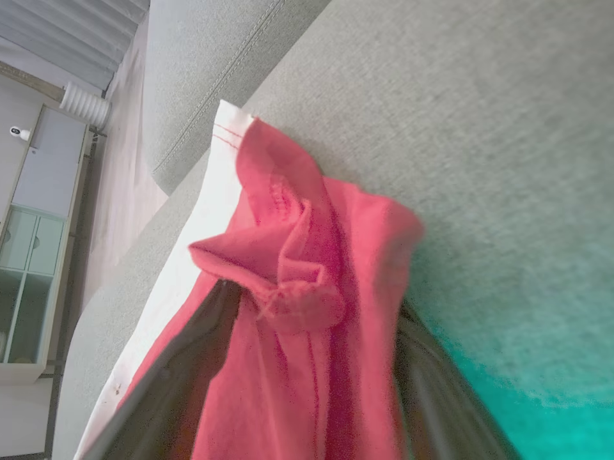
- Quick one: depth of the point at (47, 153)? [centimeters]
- Looks like 225 centimeters.
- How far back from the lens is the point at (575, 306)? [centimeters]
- The point at (575, 306) sits about 6 centimeters away.
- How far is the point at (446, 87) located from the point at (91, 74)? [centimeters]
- They're about 430 centimeters apart.
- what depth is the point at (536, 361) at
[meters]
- It's about 0.06 meters away.
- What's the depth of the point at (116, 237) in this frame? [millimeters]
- Approximately 1743 millimeters.
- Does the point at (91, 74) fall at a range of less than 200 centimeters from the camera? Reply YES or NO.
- NO
